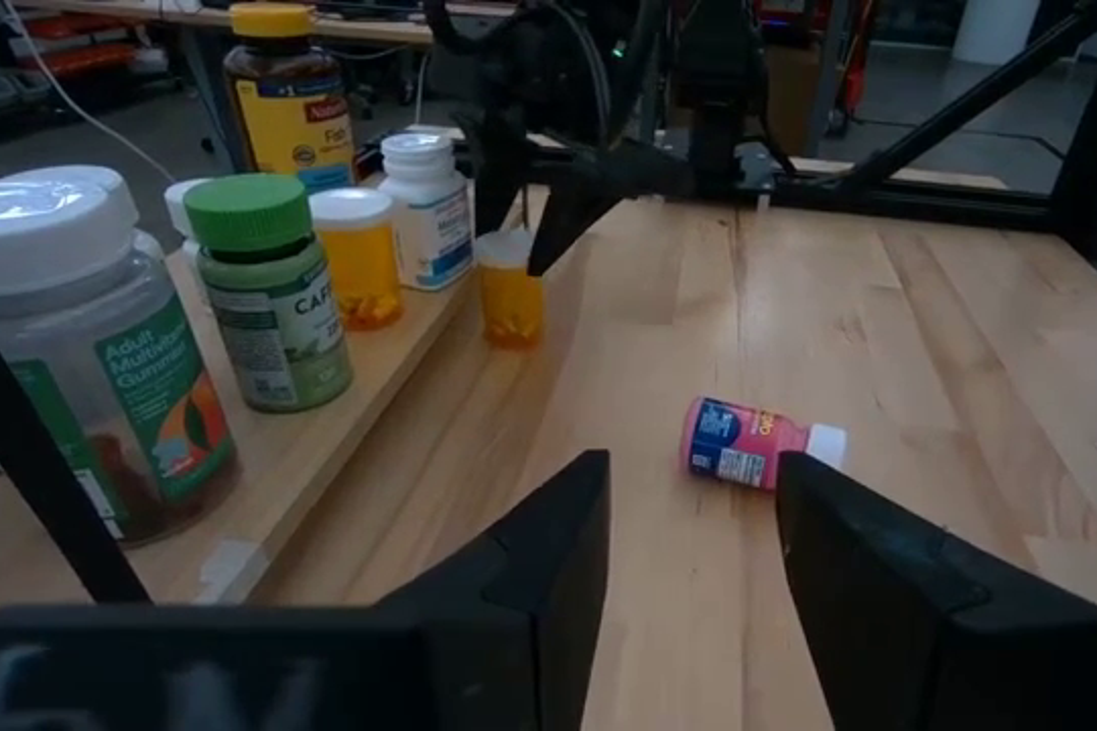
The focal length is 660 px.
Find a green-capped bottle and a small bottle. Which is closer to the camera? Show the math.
Green-capped bottle: at (275, 285), depth ~ 26.1 cm
Small bottle: at (510, 297), depth ~ 40.5 cm
Depths: 26.1 < 40.5
Closer to the camera: green-capped bottle
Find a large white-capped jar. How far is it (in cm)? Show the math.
Pixel: (92, 344)
Opposite edges: (27, 173), (164, 514)
Apparent span = sqrt((164 - 27)**2 + (514 - 173)**2) = 367 px
Real span ~ 11.5 cm
Depth = focal length * real span / apparent span = 660 * 11.5 / 367 = 20.7 cm
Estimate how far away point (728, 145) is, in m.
0.654
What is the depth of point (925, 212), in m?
0.670
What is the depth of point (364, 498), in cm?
31.3
